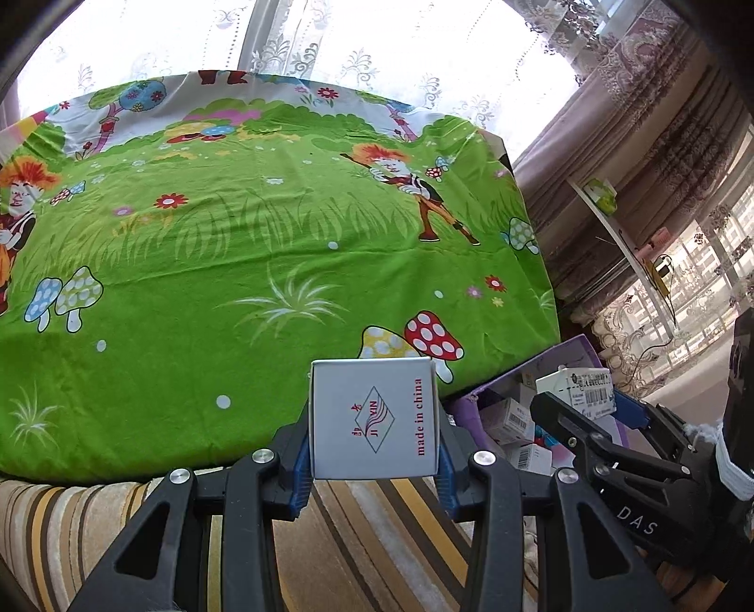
A grasp on the pink-printed white box at [372, 411] requires a jaw opening of about 4.0 centimetres.
From the lens, the purple-edged cardboard box at [571, 353] is about 40.4 centimetres away.
distance from the pink-printed white box at [372, 411] to the purple-edged cardboard box at [571, 353] is roughly 46.2 centimetres
